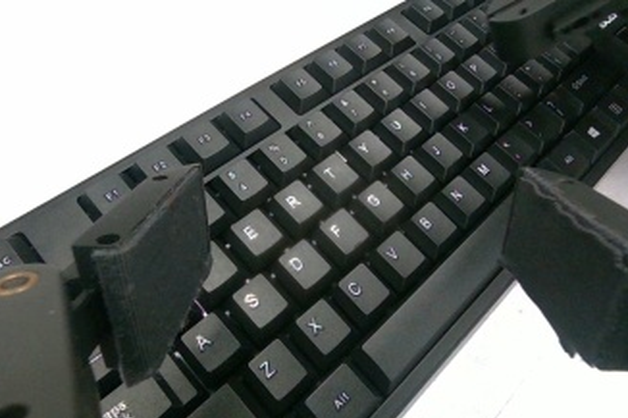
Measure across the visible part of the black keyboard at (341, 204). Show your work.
Actual size ≈ 13.2 cm
Opposite edges: (269, 77), (436, 370)
Size in the image = √((436 - 269)² + (370 - 77)²) = 337 px
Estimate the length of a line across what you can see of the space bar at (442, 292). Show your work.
Actual size ≈ 1.5 cm
Opposite edges: (428, 279), (461, 311)
Size in the image = √((461 - 428)² + (311 - 279)²) = 46 px
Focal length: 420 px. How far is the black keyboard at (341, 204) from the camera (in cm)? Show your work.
Depth = focal length × actual size / size in the image = 420 × 13.2 / 337 = 16.5 cm
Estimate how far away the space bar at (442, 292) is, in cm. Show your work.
Depth = focal length × actual size / size in the image = 420 × 1.5 / 46 = 13.7 cm
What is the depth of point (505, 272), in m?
0.154
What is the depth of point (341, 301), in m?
0.140
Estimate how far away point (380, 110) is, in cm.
17.8
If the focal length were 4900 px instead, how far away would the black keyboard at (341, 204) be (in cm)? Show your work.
Depth = focal length × actual size / size in the image = 4900 × 13.2 / 337 = 191.9 cm
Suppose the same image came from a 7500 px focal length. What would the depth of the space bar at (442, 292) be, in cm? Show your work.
Depth = focal length × actual size / size in the image = 7500 × 1.5 / 46 = 244.6 cm
